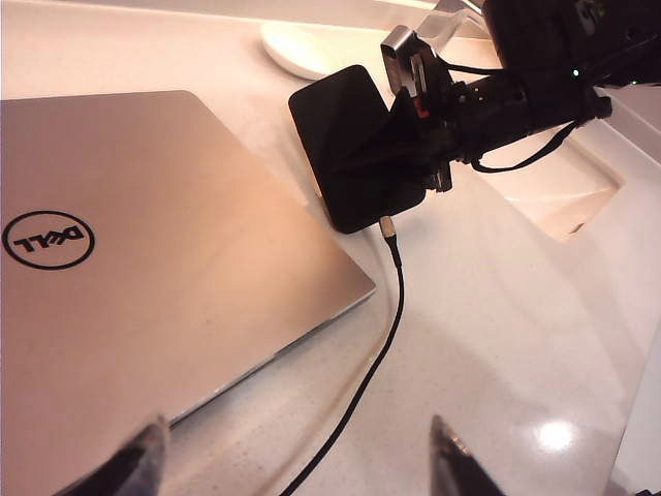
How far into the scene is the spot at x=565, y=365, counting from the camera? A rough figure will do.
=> That's 40 centimetres.
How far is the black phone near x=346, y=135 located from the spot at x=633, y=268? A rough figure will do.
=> roughly 45 centimetres
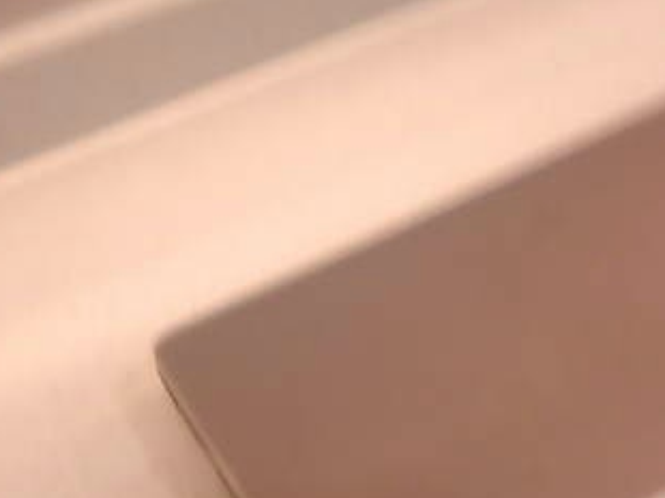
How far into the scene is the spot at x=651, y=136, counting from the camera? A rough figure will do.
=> That's 35 centimetres.
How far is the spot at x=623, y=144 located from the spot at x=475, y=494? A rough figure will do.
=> roughly 16 centimetres
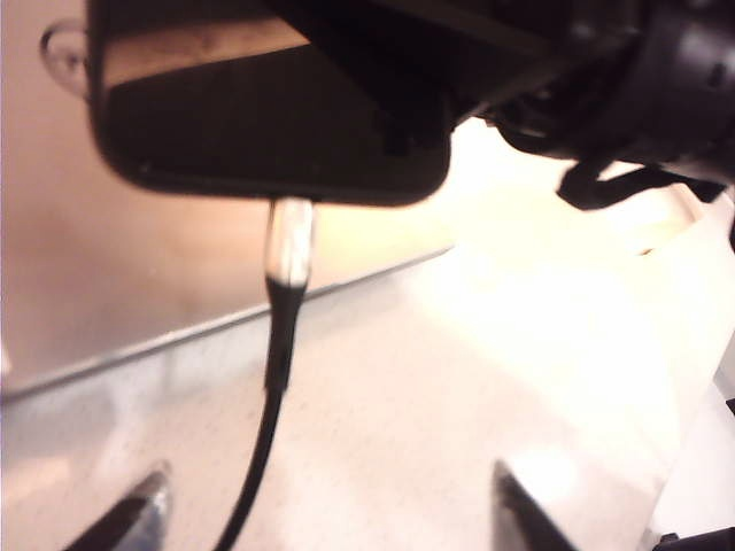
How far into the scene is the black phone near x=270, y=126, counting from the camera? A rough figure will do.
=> That's 11 centimetres.
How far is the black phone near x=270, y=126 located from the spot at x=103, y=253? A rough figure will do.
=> roughly 10 centimetres
